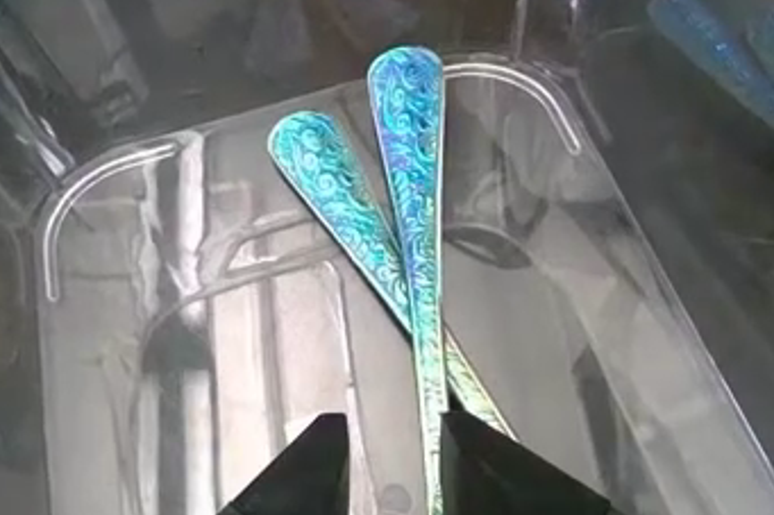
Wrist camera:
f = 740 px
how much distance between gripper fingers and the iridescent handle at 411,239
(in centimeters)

Around 7 centimeters

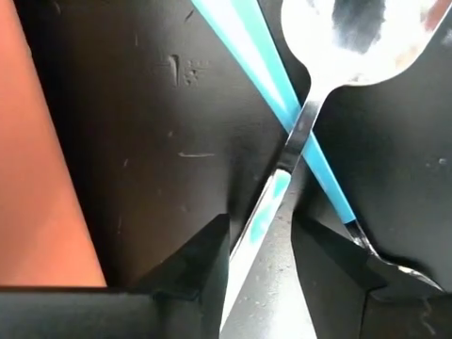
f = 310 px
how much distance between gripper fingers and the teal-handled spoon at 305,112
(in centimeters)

Around 4 centimeters

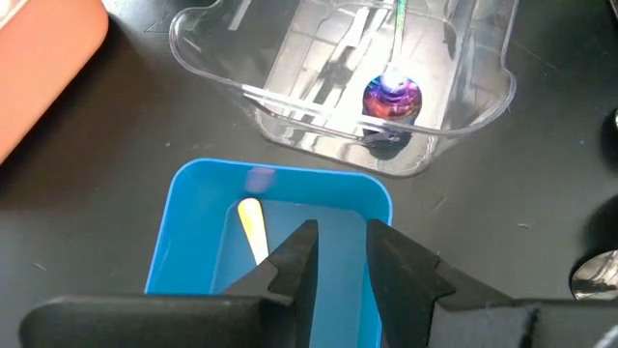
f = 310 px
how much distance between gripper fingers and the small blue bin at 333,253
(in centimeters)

Around 13 centimeters

